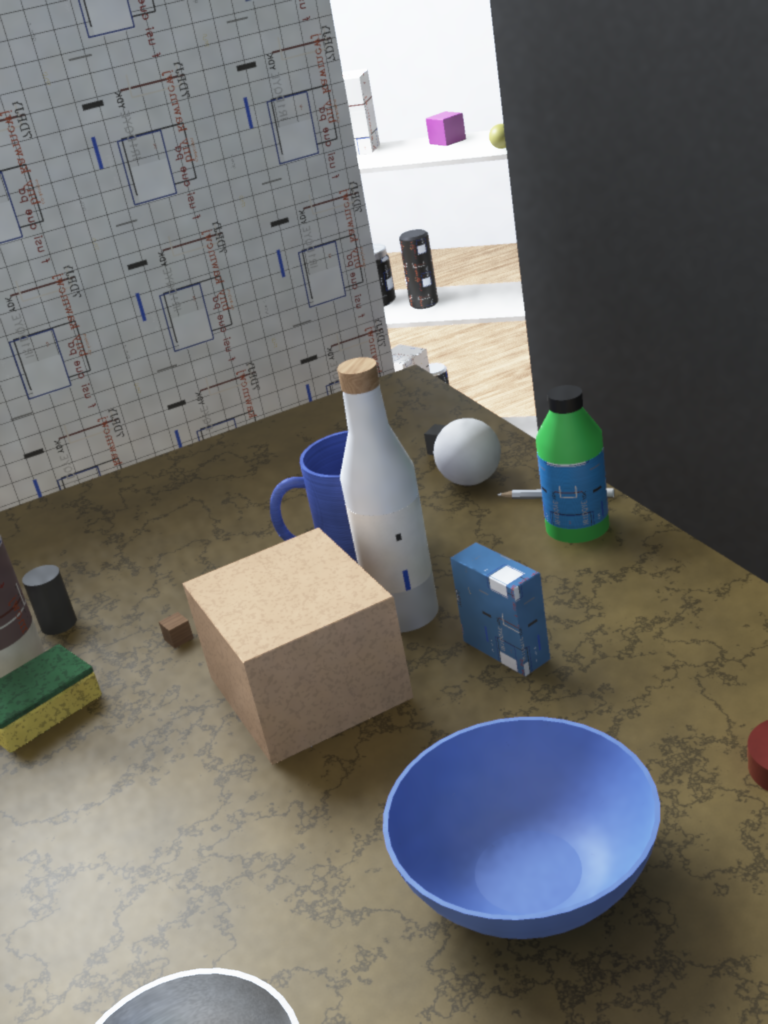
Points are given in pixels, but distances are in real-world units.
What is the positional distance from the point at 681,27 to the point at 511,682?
0.617 metres

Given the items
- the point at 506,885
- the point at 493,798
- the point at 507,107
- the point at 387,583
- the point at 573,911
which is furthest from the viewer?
the point at 507,107

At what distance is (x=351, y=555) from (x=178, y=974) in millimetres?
456

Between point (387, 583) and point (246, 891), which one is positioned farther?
point (387, 583)

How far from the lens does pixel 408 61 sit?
390.2 cm

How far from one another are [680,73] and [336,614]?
0.619 m

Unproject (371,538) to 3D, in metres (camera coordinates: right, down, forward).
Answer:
(-0.010, 0.021, 0.944)

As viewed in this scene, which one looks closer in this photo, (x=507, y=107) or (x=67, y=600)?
(x=67, y=600)

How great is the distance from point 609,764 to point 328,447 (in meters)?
0.444

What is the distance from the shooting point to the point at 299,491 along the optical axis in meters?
1.233

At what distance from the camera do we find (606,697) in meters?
0.875

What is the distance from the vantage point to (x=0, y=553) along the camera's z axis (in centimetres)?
97.7

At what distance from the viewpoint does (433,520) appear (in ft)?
3.729

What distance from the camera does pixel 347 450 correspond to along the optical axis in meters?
0.927

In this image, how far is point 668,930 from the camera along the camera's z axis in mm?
689

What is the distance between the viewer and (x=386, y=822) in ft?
2.369

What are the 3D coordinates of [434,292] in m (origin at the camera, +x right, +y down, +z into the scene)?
(0.091, -0.395, 2.121)
